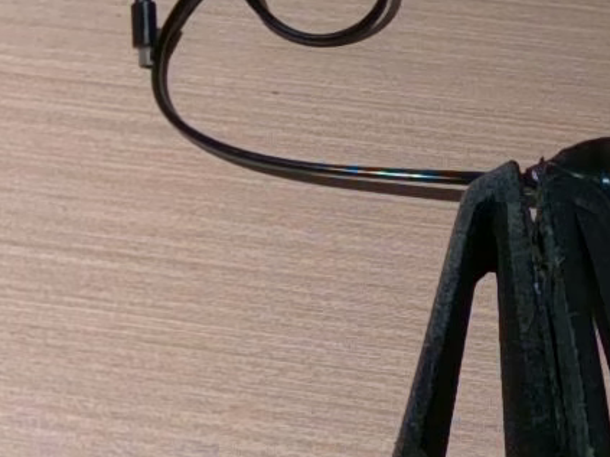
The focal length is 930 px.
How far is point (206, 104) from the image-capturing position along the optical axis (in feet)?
1.070

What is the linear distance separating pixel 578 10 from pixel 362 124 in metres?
0.099

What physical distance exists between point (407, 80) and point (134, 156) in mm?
95

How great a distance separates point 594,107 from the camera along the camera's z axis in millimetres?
307

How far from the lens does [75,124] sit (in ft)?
1.068

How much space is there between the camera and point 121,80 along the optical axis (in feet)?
1.107

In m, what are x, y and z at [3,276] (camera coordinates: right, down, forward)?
(-0.086, 0.014, 0.287)

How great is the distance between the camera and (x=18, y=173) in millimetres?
313

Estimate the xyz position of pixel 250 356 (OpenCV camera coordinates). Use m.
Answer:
(-0.014, 0.035, 0.259)

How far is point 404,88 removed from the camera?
321 millimetres

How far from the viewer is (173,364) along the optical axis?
0.261 meters

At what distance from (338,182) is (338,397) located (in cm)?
7.7

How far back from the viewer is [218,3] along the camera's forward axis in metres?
0.361

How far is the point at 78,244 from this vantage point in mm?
292

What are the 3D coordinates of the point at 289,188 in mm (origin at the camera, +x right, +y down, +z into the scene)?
(-4, -13, 298)

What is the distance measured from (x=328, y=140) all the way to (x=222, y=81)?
0.159 feet
